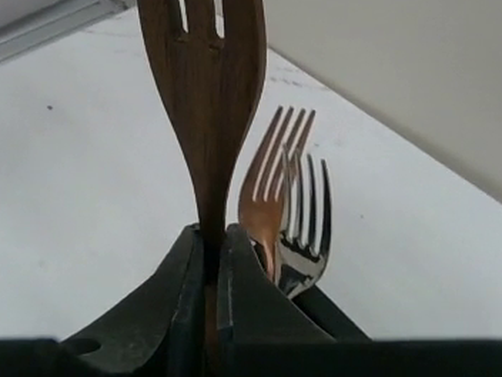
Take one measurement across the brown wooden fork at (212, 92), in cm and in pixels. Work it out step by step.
Actual size: about 2.2 cm
Edge pixels: (163, 100), (263, 84)
Size in the image = sqrt((263 - 163)^2 + (100 - 84)^2) = 101 px
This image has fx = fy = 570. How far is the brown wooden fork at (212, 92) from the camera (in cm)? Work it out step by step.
Distance = focal length * actual size / size in the image = 570 * 2.2 / 101 = 12.4 cm
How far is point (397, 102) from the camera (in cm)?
47.3
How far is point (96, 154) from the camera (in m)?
0.480
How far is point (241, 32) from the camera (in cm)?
11.6
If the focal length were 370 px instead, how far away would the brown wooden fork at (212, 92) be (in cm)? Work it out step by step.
Distance = focal length * actual size / size in the image = 370 * 2.2 / 101 = 8.1 cm
